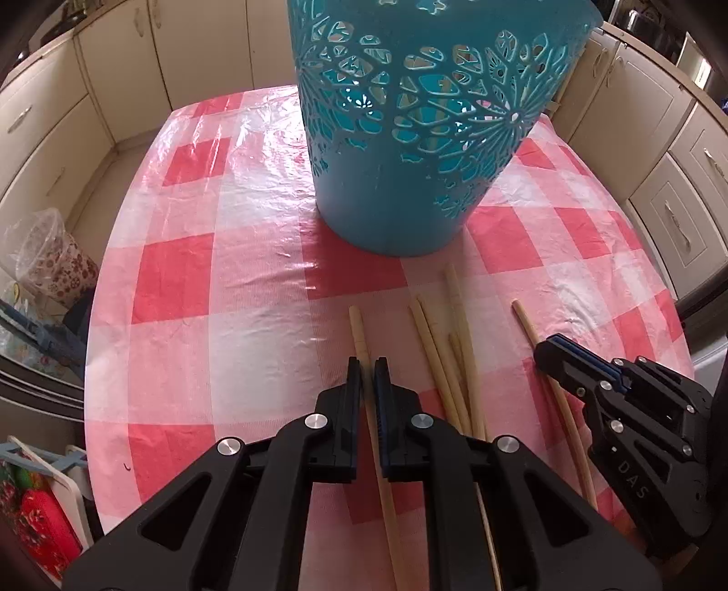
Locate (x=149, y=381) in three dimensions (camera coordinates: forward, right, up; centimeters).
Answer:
(11.1, -11.1, -4.5)

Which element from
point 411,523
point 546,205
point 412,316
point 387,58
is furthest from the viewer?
point 546,205

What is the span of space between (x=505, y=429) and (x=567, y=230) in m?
0.181

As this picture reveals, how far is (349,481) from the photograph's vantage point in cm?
6.8

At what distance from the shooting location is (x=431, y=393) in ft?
0.420

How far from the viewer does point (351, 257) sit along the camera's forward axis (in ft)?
0.518

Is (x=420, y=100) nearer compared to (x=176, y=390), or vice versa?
(x=420, y=100)

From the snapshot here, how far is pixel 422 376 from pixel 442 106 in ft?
0.383

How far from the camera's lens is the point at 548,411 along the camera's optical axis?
0.411ft

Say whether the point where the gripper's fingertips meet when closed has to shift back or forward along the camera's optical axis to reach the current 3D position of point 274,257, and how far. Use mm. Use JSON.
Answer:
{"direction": "forward", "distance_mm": 22}

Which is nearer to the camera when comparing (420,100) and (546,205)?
(420,100)

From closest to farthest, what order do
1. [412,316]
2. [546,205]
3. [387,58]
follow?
[387,58] → [412,316] → [546,205]

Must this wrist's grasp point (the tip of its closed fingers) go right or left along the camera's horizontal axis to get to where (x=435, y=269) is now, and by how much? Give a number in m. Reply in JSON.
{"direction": "right", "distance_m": 0.043}

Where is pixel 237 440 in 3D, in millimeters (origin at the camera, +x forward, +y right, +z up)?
(68, -37, -43)

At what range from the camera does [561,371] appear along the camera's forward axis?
4.52 inches

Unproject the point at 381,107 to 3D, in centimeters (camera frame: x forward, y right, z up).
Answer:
(7.7, 0.6, 6.1)

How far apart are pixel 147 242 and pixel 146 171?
0.285ft

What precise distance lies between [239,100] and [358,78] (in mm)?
258

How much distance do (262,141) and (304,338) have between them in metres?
0.173

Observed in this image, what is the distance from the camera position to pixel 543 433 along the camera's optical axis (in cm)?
11.9

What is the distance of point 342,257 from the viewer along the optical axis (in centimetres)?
15.8

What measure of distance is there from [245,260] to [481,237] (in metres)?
0.152

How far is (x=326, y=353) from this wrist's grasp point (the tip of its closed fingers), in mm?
18

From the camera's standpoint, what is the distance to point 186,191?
168 mm

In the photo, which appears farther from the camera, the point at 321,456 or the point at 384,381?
the point at 384,381

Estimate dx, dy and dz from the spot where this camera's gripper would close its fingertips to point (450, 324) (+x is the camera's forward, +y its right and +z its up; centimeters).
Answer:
(1.5, 4.8, 1.9)

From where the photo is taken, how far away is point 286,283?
0.479 feet
